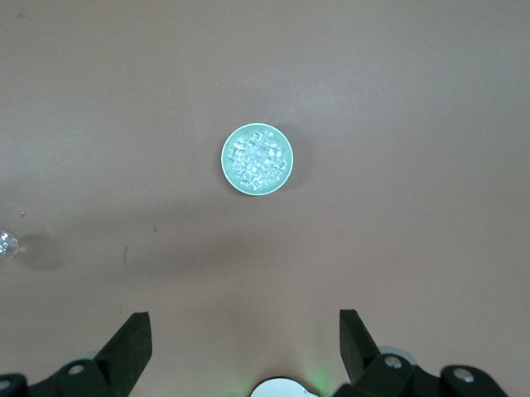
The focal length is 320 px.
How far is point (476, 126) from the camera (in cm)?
63.4
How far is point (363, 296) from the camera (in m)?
0.70
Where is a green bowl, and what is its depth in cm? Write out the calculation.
Location: (245, 131)
Opposite edges: (221, 159), (293, 159)
Size in pixels = 293 - 221 = 72 px
Actual size ≈ 13.6 cm
Distance from the camera = focal length · actual size / size in pixels = 320 · 13.6 / 72 = 60.4 cm
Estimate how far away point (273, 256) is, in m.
0.69
